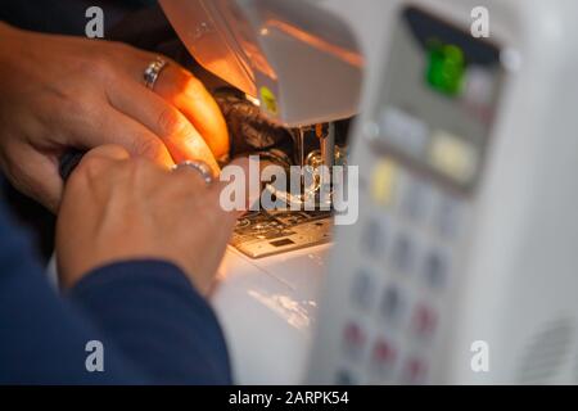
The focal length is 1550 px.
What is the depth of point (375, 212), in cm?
59.0
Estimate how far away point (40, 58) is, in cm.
87.1
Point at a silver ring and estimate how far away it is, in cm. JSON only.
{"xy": [198, 168], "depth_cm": 72.8}
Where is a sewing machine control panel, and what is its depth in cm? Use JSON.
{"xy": [414, 203], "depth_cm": 57.6}
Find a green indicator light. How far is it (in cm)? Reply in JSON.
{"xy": [446, 68], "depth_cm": 56.5}
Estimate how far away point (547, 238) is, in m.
0.56
